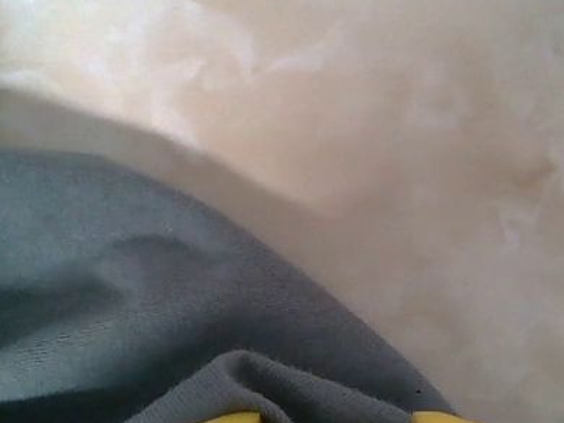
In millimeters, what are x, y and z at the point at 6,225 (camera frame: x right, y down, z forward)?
(-57, 3, 122)

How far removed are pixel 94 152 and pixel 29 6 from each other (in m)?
0.040

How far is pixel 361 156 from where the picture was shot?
13.7 cm

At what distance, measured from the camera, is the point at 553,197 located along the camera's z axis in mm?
132

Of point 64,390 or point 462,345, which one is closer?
point 64,390

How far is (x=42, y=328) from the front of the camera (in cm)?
11.5

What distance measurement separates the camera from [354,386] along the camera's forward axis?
11.5 cm

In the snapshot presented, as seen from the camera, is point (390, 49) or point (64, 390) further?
point (390, 49)

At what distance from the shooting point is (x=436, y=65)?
0.443 ft

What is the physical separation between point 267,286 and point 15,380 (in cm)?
5.0

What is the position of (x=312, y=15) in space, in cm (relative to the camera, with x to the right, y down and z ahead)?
(0.8, -4.8, 13.9)

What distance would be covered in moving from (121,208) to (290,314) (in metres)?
0.042

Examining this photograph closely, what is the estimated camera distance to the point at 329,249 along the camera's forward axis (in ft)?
0.452

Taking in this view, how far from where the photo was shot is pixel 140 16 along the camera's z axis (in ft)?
0.472

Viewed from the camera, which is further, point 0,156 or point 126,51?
point 126,51

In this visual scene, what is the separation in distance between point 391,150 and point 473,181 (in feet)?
0.069

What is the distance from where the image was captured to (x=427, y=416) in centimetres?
8.5

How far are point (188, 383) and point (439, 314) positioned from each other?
0.223ft

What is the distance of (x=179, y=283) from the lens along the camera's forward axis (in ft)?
0.384

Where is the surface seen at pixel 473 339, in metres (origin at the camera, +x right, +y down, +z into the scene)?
(0.047, 0.031, 0.133)

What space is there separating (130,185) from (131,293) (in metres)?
0.024
